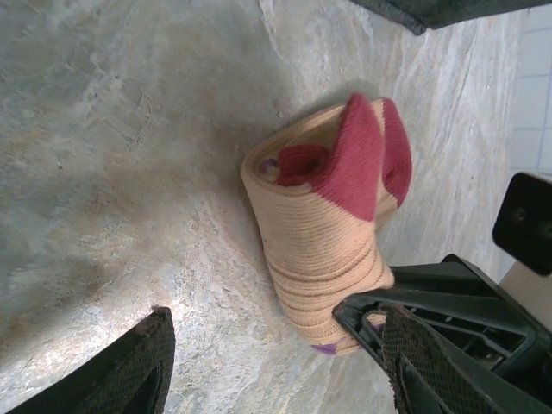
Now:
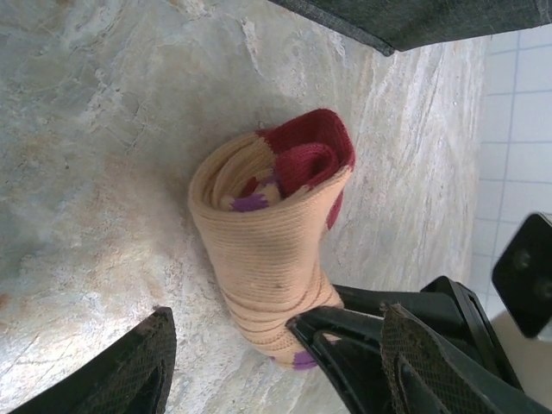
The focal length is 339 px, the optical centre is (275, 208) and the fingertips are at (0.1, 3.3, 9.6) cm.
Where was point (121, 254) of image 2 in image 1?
[125, 264]
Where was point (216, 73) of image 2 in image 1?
[230, 56]
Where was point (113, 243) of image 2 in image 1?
[116, 252]
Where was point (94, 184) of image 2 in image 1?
[92, 185]
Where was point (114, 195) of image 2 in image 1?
[115, 197]
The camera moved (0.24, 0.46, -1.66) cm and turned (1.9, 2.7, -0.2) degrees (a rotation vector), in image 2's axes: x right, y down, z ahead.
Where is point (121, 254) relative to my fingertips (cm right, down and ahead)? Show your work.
Match in image 1: (125, 264)
Lens distortion: small
Corrected for the turn = (125, 264) rotated by (-1.9, -2.7, 0.2) degrees = (104, 276)
Disparity in y = 276 − 254 = 22 px
Pixels from centre = 276 − 208 = 68 px
Depth = (focal length × move down − pixels from centre × move ahead) ÷ disparity = (339 × 0.46 − 68 × (-1.66)) ÷ 22 = (155.94 − (-112.88)) ÷ 22 = 268.82 ÷ 22 = 12.2 cm
Right of the camera = (x − centre x) × depth ÷ focal length = (121 − 275) × 12.2 ÷ 339 = -5.5 cm
Down from the camera = (y − centre y) × depth ÷ focal length = (254 − 208) × 12.2 ÷ 339 = 1.7 cm
From the fingertips = (right, down, depth) − fingertips = (-5.5, 1.7, 12.2) − (0.1, 3.3, 9.6) = (-5.6, -1.6, 2.6) cm
Would closing now pinch that exact spot? no
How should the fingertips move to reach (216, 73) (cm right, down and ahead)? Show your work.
Match in image 1: (230, 56)
Lens distortion: small
Corrected for the turn = (230, 56) rotated by (-1.9, -2.7, 0.2) degrees = (215, 68)
Disparity in y = 68 − 73 = -5 px, too small to triangulate
Depth ≈ 14.7 cm
Right of the camera = (x − centre x) × depth ÷ focal length = (216 − 275) × 14.7 ÷ 339 = -2.6 cm
Down from the camera = (y − centre y) × depth ÷ focal length = (73 − 208) × 14.7 ÷ 339 = -5.9 cm
From the fingertips = (right, down, depth) − fingertips = (-2.6, -5.9, 14.7) − (0.1, 3.3, 9.6) = (-2.7, -9.2, 5.1) cm
Would closing now pinch that exact spot? no
